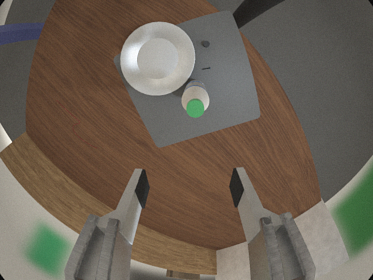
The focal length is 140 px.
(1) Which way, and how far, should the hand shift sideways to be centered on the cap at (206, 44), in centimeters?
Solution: Looks like 4.5 cm to the right.
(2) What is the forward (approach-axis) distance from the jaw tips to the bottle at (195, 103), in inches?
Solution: Roughly 5.7 in.
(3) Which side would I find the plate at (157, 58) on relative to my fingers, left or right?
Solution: Should be left.
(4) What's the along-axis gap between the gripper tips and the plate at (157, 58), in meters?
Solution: 0.314 m more.
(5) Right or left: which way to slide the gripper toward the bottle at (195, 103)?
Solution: Right for the bottle at (195, 103).
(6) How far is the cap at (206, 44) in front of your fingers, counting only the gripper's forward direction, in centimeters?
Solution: Close to 29.3 cm.
